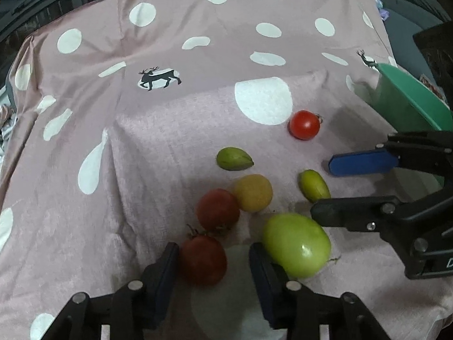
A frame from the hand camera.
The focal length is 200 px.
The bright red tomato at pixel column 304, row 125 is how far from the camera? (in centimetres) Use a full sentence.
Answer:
The bright red tomato at pixel column 304, row 125 sits 16.1 cm from the camera.
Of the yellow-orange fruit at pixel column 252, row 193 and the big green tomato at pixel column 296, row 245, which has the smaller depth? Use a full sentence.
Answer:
Between the yellow-orange fruit at pixel column 252, row 193 and the big green tomato at pixel column 296, row 245, the lens is nearest to the big green tomato.
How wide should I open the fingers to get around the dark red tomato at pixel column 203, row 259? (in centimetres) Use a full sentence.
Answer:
The estimated width of the dark red tomato at pixel column 203, row 259 is 2.7 cm.
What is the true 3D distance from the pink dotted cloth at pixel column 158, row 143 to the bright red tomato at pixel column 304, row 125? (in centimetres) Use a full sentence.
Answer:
Taking depth into account, the pink dotted cloth at pixel column 158, row 143 and the bright red tomato at pixel column 304, row 125 are 13.4 cm apart.
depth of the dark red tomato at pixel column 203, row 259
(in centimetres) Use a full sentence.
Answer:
The dark red tomato at pixel column 203, row 259 lies at roughly 10.2 cm from the camera.
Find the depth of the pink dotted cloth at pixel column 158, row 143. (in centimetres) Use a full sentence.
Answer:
The z-distance from the camera to the pink dotted cloth at pixel column 158, row 143 is 16.5 cm.
